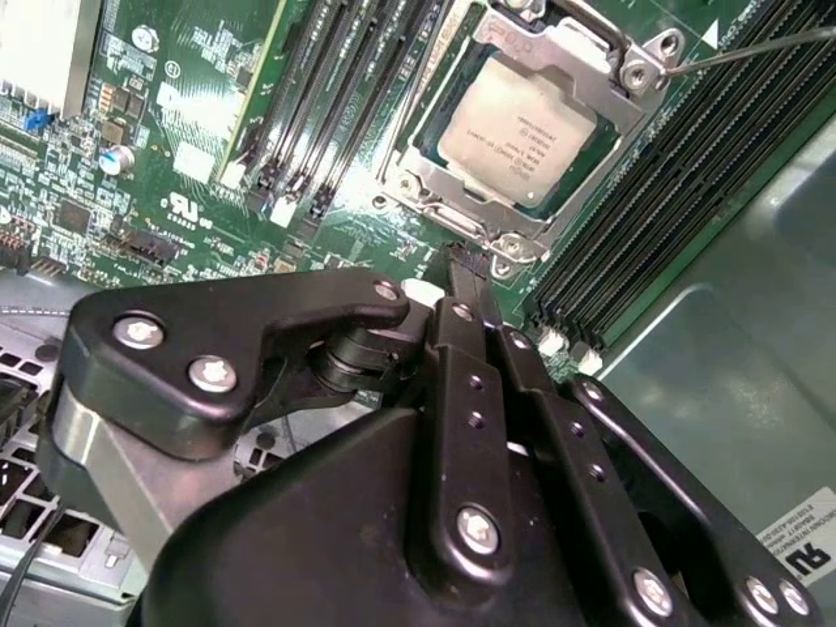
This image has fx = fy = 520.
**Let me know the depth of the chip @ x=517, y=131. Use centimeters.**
About 17.2 centimeters from the camera.

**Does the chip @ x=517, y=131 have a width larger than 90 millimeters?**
No.

